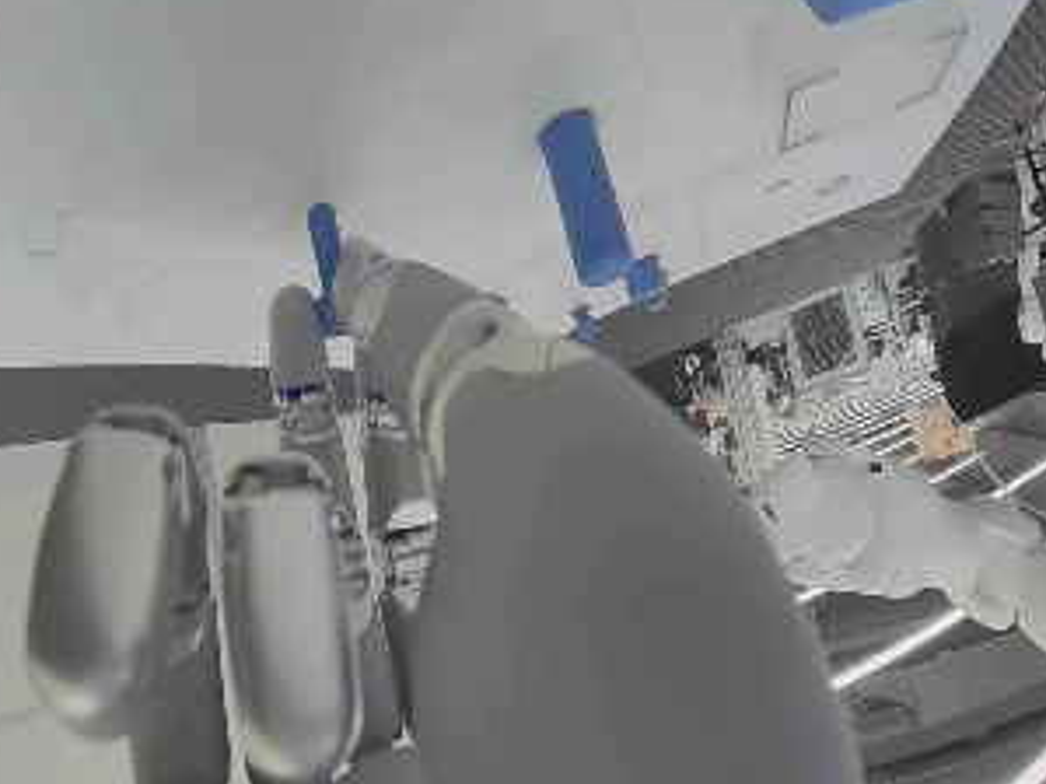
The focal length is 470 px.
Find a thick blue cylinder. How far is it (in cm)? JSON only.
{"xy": [592, 225], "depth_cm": 11.1}
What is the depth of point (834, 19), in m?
0.065
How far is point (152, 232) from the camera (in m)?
0.109
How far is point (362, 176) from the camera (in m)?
0.119
